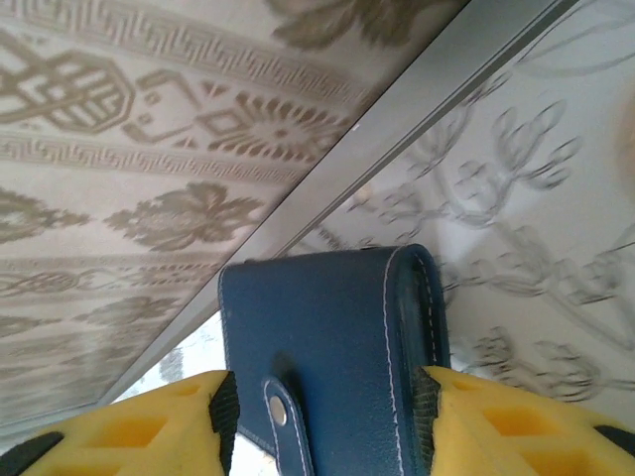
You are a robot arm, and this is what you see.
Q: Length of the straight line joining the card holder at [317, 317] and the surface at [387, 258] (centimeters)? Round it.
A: 3 cm
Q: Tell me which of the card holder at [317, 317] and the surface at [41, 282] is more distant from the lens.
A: the surface at [41, 282]
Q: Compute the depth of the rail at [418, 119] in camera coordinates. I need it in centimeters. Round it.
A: 12 cm
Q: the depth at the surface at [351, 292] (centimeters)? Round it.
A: 10 cm
